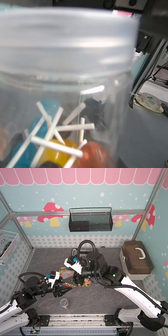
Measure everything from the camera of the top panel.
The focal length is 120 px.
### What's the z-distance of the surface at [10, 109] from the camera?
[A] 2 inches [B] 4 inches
A

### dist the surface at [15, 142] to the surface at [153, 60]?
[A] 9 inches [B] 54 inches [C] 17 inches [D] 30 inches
D

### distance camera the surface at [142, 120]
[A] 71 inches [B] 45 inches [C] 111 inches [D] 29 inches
D

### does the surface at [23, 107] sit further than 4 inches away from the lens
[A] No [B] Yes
A

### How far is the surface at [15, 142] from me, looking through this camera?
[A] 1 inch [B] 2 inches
B

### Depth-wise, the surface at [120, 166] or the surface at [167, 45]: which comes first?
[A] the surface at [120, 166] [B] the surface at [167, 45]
A

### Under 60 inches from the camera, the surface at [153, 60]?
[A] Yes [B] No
A

